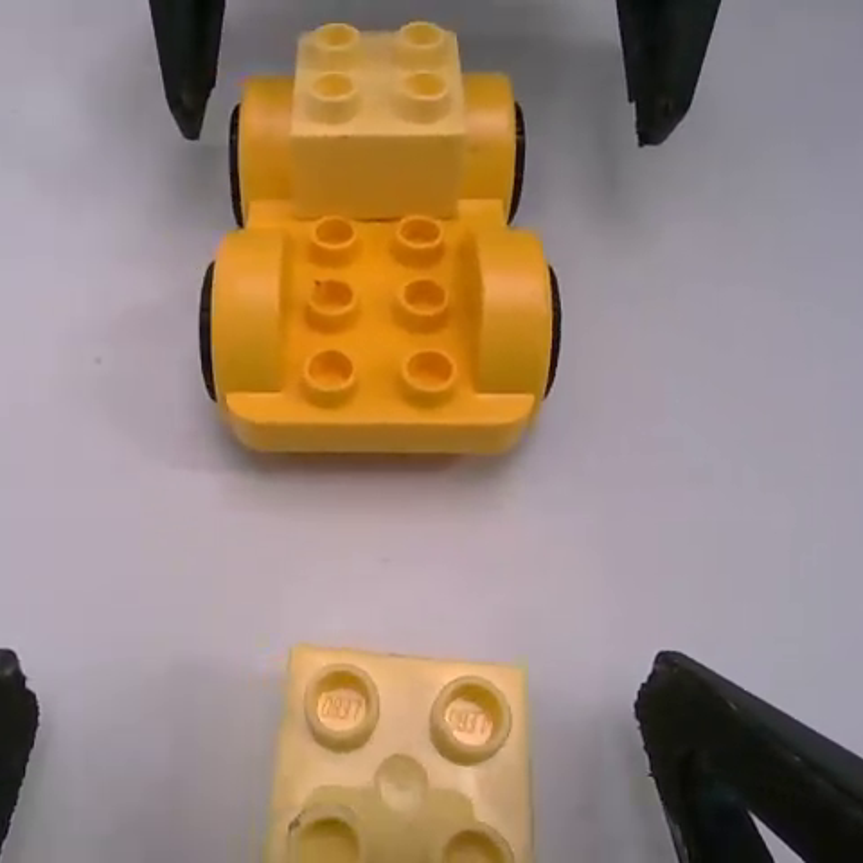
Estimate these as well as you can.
Relative position in the image: is the block at pixel column 403, row 754 right or left of the wheel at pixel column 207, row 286? -> right
In the image, going from the wheel to the block at pixel column 403, row 754, is the direction up or down? -> down
